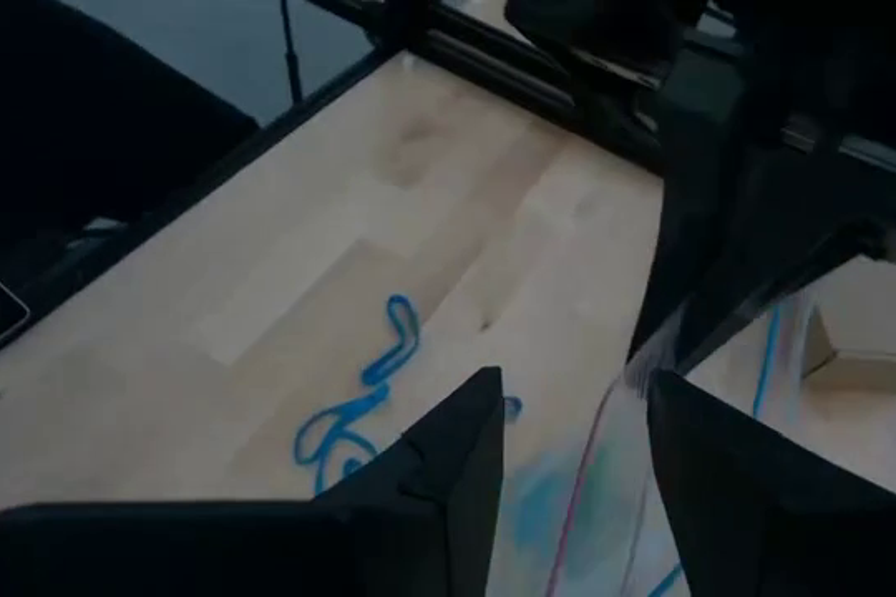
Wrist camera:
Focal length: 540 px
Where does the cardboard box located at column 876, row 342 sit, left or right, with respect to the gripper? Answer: right
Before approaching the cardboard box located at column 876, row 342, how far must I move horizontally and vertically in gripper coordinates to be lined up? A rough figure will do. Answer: right: 25 centimeters, down: 11 centimeters
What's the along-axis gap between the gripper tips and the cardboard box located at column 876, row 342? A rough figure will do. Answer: 26 centimeters
